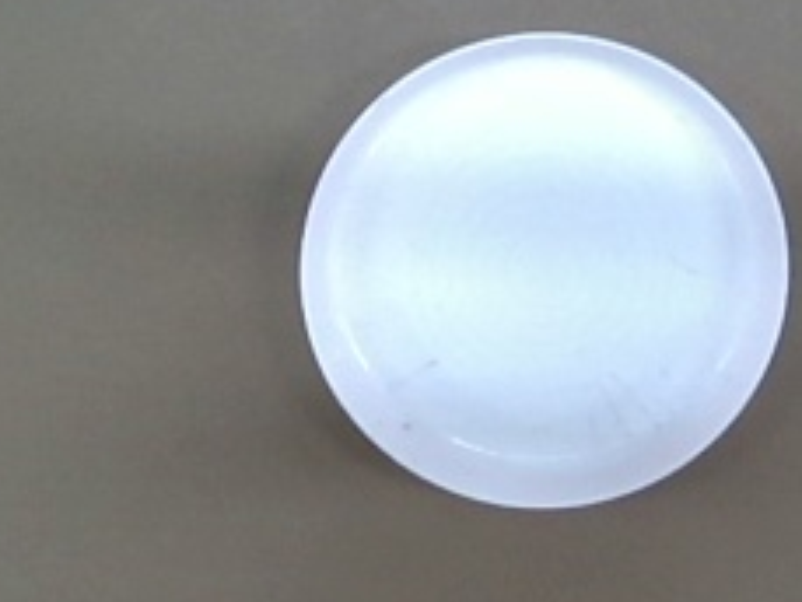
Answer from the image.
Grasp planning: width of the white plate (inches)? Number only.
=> 7.2
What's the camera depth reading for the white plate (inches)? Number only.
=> 20.3
